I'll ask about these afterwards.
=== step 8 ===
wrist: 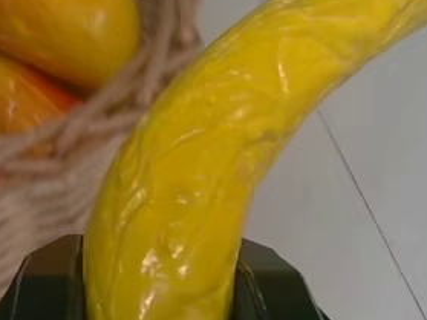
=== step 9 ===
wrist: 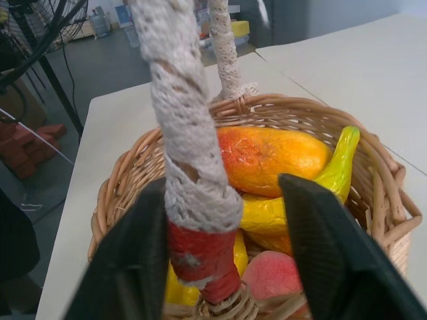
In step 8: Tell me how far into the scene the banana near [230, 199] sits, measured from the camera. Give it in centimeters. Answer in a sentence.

Along the camera's viewing axis, the banana near [230, 199] is 7.4 cm out.

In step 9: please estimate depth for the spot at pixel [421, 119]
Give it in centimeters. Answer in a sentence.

The spot at pixel [421, 119] is at a depth of 31.4 cm.

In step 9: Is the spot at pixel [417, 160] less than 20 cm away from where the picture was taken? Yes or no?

No.

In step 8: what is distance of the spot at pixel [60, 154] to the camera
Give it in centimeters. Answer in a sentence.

Looking through the camera, the spot at pixel [60, 154] is about 16.2 cm away.

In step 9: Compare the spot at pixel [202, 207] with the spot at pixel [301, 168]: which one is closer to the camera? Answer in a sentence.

Weighing the spot at pixel [202, 207] against the spot at pixel [301, 168] for camera distance, the nearer is the spot at pixel [202, 207].

